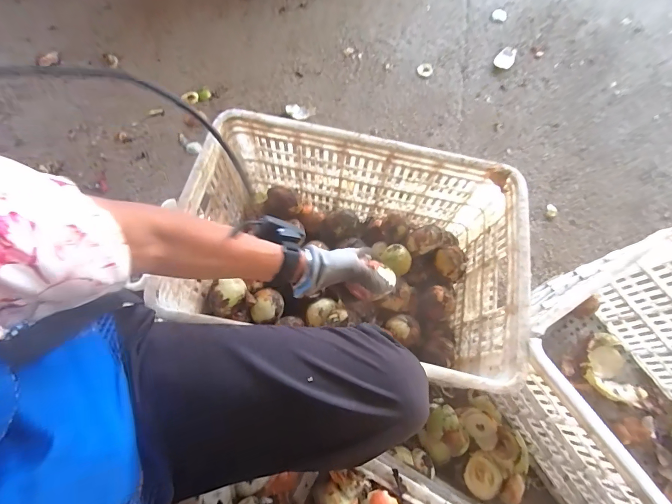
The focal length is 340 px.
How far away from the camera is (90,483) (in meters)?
0.275

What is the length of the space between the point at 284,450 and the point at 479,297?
390 millimetres

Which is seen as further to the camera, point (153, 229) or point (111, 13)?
point (111, 13)

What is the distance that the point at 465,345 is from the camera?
599 millimetres

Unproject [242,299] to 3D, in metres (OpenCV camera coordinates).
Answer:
(-0.164, 0.084, 0.600)

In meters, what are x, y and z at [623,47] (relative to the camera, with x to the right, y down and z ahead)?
(0.797, -0.566, 0.950)

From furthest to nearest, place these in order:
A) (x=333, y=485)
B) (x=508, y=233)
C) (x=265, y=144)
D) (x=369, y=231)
(x=369, y=231), (x=265, y=144), (x=508, y=233), (x=333, y=485)

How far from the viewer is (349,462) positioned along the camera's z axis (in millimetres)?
348

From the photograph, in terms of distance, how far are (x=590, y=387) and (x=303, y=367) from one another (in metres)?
0.634

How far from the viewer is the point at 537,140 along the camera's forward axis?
2.812 ft

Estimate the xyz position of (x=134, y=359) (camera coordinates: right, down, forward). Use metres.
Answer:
(-0.207, 0.111, 0.352)

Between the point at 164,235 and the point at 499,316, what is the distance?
0.463 m

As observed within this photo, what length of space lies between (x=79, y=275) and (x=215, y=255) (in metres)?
0.156

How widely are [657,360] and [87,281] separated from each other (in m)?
0.917

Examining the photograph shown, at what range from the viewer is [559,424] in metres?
0.498

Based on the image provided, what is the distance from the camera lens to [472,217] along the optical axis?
65.9 cm

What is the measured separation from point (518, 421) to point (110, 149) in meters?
0.996

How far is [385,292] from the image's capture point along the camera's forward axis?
509 mm

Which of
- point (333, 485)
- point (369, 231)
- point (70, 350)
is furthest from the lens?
point (369, 231)

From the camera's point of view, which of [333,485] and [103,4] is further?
[103,4]

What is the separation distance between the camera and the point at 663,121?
912 mm

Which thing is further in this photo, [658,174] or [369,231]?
[658,174]

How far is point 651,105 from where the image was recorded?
92.5cm
